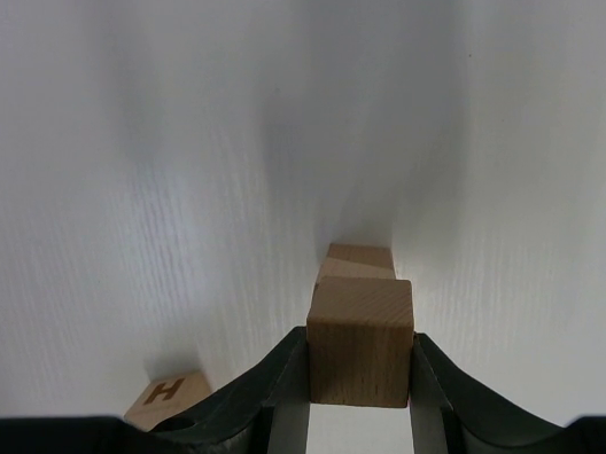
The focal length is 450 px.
| the wood block at (360, 318) width, estimated (cm) | 2.9 |
